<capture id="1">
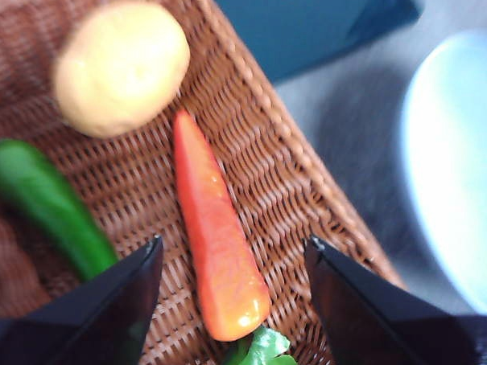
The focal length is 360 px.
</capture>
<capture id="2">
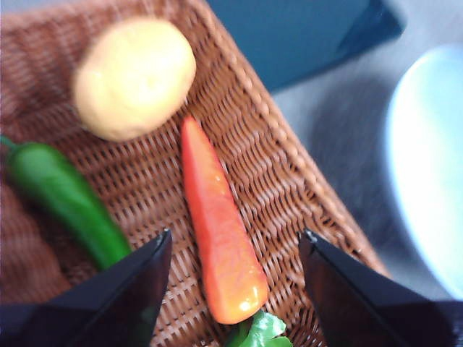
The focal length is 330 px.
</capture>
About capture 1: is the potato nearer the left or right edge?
left
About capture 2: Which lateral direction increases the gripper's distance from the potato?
right
